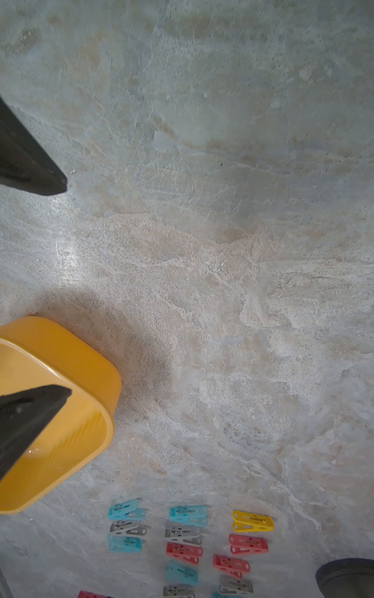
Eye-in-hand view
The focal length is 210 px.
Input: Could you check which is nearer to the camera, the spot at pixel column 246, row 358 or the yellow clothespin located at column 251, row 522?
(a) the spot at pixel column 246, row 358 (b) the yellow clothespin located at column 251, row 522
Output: a
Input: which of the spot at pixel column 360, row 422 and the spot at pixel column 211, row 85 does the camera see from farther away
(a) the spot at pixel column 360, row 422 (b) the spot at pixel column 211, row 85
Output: a
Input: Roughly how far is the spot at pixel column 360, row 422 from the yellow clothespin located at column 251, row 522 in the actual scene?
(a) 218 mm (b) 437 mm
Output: a
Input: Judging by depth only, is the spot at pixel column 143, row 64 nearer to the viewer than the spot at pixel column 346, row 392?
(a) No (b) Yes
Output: b
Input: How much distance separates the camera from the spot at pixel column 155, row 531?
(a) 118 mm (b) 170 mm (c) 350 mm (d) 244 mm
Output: c
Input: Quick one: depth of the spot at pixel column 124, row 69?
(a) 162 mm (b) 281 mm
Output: a
